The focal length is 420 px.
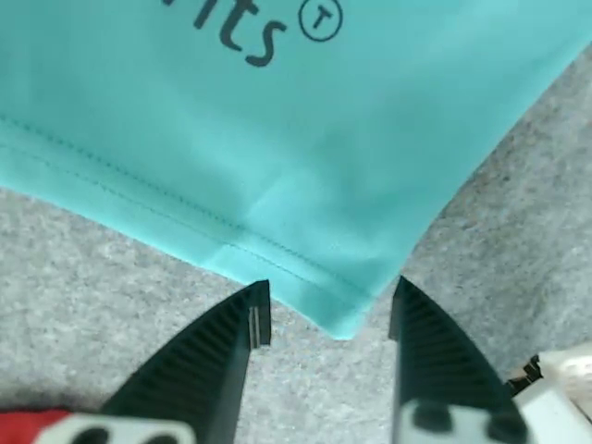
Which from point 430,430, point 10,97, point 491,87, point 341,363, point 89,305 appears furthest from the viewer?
point 341,363

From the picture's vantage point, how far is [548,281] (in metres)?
0.196

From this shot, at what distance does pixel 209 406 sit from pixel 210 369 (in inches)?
0.44

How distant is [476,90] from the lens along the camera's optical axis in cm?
12.8

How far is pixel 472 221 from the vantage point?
0.549ft

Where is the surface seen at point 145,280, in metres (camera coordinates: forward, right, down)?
(0.149, -0.053, 0.021)

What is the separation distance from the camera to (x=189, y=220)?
13.0cm

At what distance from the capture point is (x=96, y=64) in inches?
4.17

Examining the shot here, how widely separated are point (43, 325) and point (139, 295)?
0.116 feet

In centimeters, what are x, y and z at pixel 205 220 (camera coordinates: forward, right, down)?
(13.2, -2.8, -0.1)

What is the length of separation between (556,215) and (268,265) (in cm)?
12.4

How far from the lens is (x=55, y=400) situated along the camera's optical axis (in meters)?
0.170

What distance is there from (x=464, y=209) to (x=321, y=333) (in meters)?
0.079

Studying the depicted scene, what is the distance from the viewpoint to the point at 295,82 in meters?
0.117

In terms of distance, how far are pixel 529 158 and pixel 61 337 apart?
186mm

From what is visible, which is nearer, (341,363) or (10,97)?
(10,97)

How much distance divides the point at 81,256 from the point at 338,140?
0.303 ft

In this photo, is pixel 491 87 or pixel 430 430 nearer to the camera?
pixel 430 430

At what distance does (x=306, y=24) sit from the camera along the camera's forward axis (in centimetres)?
11.0

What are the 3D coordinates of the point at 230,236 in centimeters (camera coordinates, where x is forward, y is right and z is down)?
(13.6, -2.1, 0.4)

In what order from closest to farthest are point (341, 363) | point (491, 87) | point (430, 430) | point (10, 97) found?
point (430, 430), point (10, 97), point (491, 87), point (341, 363)

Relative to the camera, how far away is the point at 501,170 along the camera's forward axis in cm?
15.7

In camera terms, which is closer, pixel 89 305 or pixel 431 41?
pixel 431 41
